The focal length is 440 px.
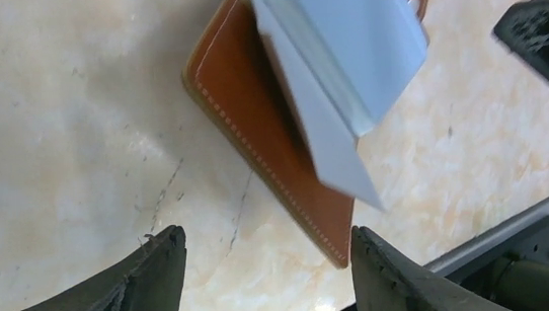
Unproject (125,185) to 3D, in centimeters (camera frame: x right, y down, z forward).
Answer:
(-5.8, 1.2, 16.8)

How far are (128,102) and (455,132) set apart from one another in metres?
0.215

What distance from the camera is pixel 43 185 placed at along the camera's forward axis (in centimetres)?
15.1

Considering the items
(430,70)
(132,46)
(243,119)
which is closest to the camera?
(243,119)

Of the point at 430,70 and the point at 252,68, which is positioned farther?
the point at 430,70

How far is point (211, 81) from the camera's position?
0.132m

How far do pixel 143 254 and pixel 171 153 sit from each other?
7.0 centimetres

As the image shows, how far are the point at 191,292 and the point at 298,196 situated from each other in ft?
0.237

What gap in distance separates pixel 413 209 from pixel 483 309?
20.4 cm

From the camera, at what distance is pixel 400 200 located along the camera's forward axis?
0.267 meters

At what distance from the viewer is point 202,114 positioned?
0.603 ft

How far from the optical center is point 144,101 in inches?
6.65

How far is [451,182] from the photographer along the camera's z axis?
29.6 cm

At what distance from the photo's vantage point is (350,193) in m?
0.173

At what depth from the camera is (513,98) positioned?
0.328 meters

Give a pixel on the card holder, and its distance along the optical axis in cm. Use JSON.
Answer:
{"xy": [255, 108], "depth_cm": 14.6}

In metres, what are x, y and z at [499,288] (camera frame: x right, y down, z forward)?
(0.164, 0.097, 0.316)

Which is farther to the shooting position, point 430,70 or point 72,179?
point 430,70
